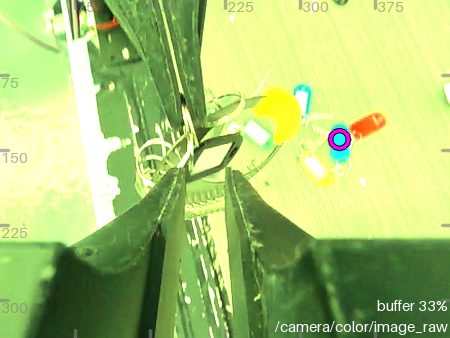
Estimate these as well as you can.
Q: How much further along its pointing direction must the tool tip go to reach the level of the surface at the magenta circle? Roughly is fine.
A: Roughly 23 centimeters ahead of the tips.
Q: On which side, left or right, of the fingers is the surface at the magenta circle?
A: From what I can see, right.
